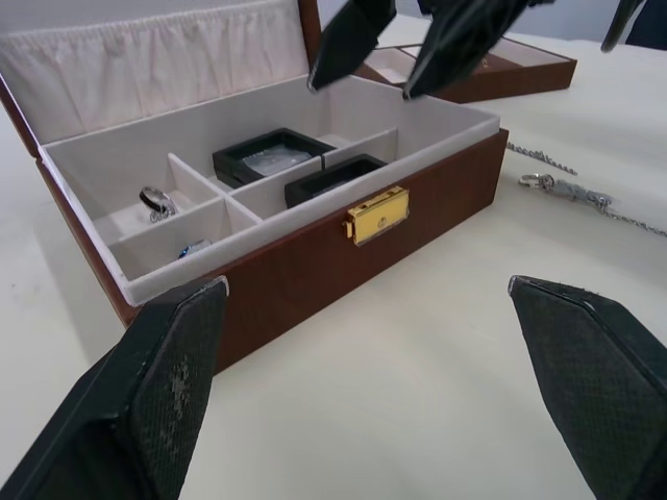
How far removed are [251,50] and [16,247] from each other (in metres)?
0.218

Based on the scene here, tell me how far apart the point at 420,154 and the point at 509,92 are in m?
0.294

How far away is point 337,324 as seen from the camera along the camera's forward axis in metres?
0.191

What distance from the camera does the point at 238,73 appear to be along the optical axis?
1.062 feet

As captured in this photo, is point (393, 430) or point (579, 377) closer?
point (579, 377)

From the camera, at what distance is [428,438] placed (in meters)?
0.145

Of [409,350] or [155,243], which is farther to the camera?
[155,243]

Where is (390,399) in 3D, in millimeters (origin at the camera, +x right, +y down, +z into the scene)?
(21, 58, 159)

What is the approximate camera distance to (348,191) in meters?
0.185

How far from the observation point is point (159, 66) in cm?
28.7

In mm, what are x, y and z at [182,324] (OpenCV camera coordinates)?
(-27, 14, 74)

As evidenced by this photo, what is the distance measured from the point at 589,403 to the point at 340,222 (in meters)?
0.126

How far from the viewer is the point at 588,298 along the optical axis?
0.076 metres

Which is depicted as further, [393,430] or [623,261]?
[623,261]

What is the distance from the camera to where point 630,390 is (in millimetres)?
62

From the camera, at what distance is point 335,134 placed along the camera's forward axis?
0.364m

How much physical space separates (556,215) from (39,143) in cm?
32.1

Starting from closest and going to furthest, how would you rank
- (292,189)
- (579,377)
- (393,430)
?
(579,377) → (393,430) → (292,189)

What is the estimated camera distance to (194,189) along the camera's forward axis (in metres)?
0.268

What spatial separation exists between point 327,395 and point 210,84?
0.254 metres

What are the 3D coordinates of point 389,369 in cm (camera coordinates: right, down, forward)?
(2.2, 5.0, 17.0)

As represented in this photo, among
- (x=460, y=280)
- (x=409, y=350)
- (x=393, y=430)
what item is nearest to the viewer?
(x=393, y=430)

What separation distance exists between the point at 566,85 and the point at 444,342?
40.7 centimetres
